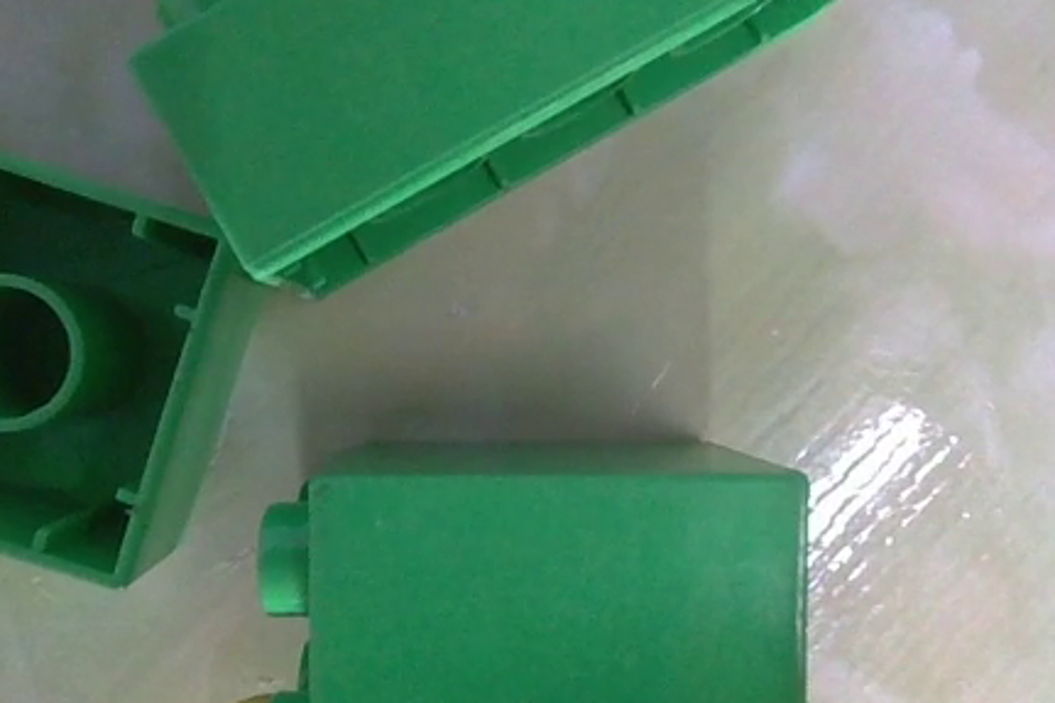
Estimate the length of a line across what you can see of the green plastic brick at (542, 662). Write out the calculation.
Real span ≈ 3.8 cm
Endpoints: (309, 662), (801, 662)
Span in the image = 801 - 309 = 492 px
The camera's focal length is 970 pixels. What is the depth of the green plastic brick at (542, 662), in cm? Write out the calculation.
Depth = focal length × real span / span in the image = 970 × 3.8 / 492 = 7.5 cm
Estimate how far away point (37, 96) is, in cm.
9.9
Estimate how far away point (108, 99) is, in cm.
10.0
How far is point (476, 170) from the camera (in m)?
0.099
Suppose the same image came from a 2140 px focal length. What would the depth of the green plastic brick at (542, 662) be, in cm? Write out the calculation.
Depth = focal length × real span / span in the image = 2140 × 3.8 / 492 = 16.5 cm
